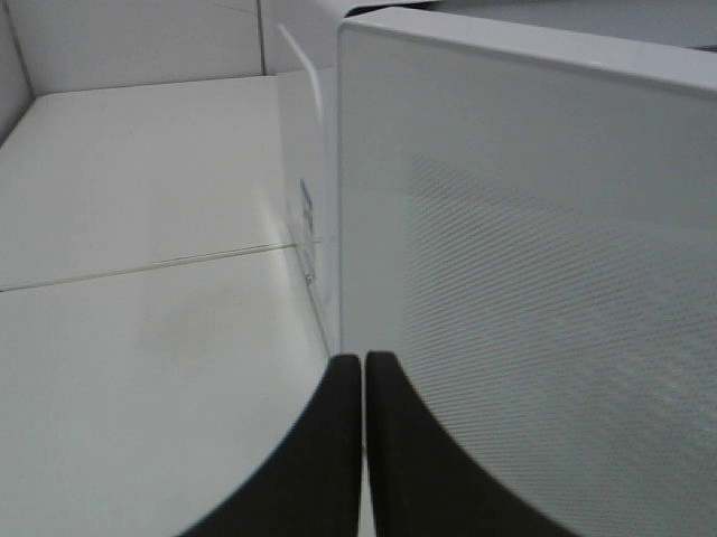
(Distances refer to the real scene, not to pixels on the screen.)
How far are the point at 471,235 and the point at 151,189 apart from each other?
21.91 inches

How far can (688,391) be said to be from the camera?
0.605 feet

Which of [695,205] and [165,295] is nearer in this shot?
[695,205]

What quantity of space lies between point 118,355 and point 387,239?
0.285m

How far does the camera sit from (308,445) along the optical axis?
0.270 feet

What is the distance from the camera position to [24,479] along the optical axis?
1.137 ft

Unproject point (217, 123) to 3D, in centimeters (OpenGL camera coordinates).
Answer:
(-22.0, 19.2, -88.2)

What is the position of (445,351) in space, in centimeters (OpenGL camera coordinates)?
(4.2, -5.1, -26.2)

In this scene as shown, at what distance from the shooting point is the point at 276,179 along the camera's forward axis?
0.704 meters

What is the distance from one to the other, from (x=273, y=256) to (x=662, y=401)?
0.412 m

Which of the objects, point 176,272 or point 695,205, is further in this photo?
point 176,272

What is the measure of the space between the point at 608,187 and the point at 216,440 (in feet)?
0.973

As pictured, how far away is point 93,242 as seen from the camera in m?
0.587

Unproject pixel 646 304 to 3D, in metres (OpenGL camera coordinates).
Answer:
(0.096, -0.020, -0.184)

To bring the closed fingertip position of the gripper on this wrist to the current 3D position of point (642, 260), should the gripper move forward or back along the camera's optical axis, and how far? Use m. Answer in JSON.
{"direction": "forward", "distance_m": 0.059}

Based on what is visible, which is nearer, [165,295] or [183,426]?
[183,426]

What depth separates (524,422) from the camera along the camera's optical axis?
0.795 feet

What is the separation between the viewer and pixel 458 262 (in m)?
0.235

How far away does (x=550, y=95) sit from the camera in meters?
0.179

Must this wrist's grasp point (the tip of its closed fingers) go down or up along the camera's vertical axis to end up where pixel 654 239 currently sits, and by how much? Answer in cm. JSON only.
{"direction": "up", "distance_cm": 3.3}

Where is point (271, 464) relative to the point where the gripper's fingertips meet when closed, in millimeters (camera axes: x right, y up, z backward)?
(-12, 1, 43)

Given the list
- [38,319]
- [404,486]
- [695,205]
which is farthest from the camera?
[38,319]

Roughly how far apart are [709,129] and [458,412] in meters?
0.170

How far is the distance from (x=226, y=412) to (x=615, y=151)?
31.1 centimetres

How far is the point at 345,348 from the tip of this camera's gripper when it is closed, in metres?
0.202

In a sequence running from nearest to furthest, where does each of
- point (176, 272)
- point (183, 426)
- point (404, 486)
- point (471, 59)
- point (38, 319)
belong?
point (404, 486) → point (471, 59) → point (183, 426) → point (38, 319) → point (176, 272)

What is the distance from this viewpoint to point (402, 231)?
25.2 centimetres
